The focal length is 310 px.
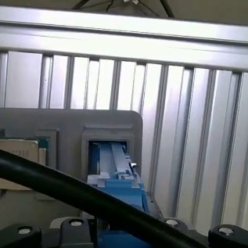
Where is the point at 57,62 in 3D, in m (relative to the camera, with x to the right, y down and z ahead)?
(-0.057, -0.053, 0.258)

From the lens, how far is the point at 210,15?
1.121 metres

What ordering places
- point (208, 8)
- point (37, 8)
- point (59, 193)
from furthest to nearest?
point (208, 8) > point (37, 8) > point (59, 193)

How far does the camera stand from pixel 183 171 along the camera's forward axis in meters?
0.271

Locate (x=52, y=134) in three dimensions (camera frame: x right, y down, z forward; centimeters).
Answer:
(-5.9, 0.9, 24.6)

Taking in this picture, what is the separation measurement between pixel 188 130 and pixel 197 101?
0.084 feet

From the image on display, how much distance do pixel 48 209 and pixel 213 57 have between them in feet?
0.626

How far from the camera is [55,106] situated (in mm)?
258

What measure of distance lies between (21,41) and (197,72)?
15.1cm

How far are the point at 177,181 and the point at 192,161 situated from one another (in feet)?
0.072

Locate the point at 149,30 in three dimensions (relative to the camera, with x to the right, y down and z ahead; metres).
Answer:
(0.021, -0.078, 0.258)

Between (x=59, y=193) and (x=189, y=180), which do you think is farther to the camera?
(x=189, y=180)

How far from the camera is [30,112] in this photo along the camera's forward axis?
25.2 cm

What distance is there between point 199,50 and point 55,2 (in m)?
0.934

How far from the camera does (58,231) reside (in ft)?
0.357

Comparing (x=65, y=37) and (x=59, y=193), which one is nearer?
(x=59, y=193)

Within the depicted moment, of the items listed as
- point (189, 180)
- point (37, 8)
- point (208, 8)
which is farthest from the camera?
point (208, 8)

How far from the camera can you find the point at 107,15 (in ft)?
0.839

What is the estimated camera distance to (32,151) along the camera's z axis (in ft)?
0.795

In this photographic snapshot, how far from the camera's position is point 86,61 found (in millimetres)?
259

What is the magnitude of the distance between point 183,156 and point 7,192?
6.14 inches

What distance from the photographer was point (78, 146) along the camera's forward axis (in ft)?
0.843

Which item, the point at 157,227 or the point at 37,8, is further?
the point at 37,8
